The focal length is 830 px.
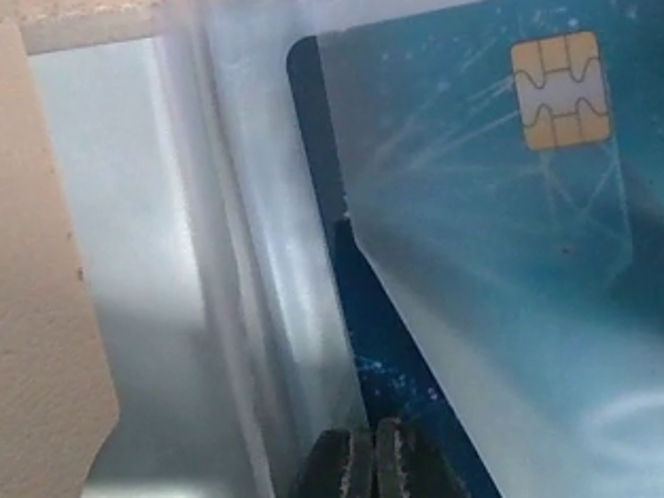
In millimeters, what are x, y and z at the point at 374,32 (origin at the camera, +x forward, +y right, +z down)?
(85, 4, -23)

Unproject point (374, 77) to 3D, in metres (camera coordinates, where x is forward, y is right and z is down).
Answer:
(0.086, 0.004, -0.018)

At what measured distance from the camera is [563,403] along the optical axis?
91 millimetres

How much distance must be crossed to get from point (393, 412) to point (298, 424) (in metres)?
0.01

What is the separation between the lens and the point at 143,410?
0.09 metres

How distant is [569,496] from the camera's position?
94 mm

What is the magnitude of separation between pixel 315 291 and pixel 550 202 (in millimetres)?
27

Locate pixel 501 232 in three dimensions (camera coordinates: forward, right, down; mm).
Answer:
(87, 18, -2)

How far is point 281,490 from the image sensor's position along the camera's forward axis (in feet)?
0.31

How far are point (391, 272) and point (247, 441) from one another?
24 millimetres

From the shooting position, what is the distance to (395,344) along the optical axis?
92 mm

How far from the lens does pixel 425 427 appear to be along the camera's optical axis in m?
0.09

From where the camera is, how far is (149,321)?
0.08 metres

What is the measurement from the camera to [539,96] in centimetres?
8.2

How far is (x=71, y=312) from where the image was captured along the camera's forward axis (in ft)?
0.26

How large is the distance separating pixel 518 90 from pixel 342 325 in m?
0.03

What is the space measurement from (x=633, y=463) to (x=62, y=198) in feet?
0.21
